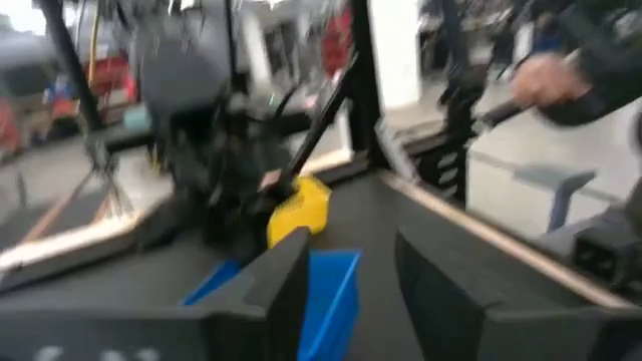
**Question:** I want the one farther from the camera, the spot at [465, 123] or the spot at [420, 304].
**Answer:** The spot at [465, 123].

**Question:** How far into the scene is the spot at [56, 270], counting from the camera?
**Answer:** 21.0 inches.

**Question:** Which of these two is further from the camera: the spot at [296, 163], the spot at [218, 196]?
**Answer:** The spot at [296, 163].

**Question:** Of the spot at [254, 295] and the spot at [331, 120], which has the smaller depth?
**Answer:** The spot at [254, 295].

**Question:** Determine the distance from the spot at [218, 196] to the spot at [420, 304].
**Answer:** 10.3 inches.

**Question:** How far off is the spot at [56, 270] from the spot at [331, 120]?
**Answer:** 20.8 inches.

